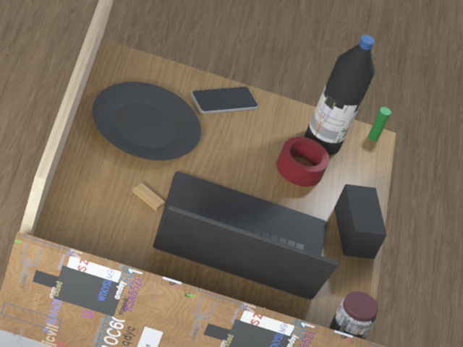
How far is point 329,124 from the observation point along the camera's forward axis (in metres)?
3.572

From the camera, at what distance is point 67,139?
11.268ft

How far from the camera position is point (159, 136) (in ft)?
11.539

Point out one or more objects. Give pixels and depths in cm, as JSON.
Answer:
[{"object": "cylinder", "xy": [379, 123], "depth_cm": 367.7}, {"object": "box", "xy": [359, 221], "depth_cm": 339.3}]

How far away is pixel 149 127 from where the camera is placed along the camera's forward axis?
11.574 ft

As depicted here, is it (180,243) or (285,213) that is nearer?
(180,243)

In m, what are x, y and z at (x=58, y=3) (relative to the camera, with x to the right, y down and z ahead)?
(-0.536, -0.529, 5.005)

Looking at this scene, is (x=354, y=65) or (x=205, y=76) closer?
(x=354, y=65)

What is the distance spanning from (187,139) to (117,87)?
0.202 metres

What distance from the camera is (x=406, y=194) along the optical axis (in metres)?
4.831

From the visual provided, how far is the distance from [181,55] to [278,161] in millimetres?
1502

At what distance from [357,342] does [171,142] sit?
2.493ft

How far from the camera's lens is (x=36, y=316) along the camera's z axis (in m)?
3.037

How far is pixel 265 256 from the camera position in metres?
3.161

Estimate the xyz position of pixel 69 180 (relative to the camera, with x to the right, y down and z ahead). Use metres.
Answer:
(-0.336, 0.014, 3.351)

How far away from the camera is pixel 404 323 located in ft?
14.594

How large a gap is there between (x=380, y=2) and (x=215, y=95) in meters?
1.947

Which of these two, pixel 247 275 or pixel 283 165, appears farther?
pixel 283 165
